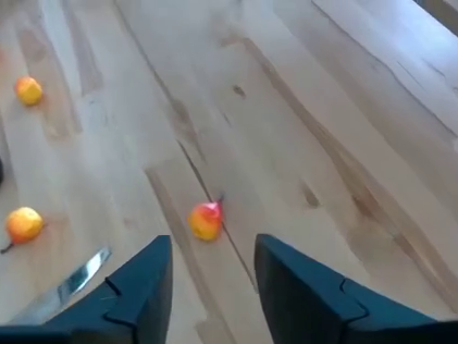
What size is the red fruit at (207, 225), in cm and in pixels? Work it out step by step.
True size ≈ 3.3 cm
Opposite edges: (202, 203), (211, 240)
Apparent size = sqrt((211 - 202)^2 + (240 - 203)^2) = 38 px
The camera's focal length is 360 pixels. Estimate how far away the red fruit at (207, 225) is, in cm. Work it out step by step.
Depth = focal length * true size / apparent size = 360 * 3.3 / 38 = 31.3 cm
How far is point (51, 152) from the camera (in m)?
0.386
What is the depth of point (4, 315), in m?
0.314
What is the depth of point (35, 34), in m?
0.481
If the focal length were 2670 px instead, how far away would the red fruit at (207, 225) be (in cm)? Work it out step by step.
Depth = focal length * true size / apparent size = 2670 * 3.3 / 38 = 231.9 cm
